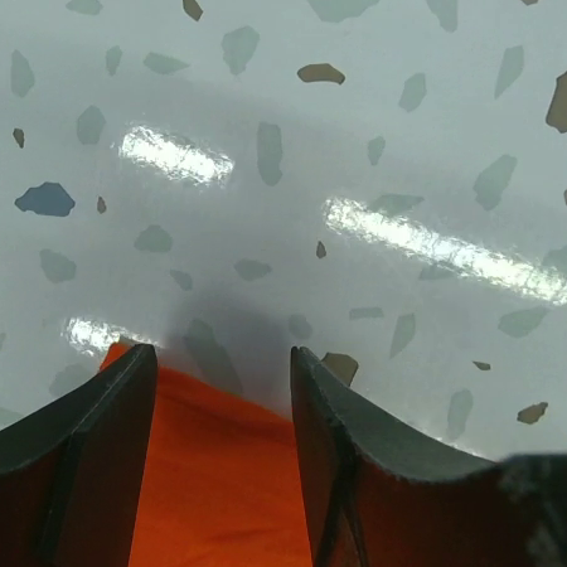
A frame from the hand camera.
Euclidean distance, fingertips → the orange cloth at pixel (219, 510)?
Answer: Approximately 6.2 centimeters.
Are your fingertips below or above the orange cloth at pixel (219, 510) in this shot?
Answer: Above.
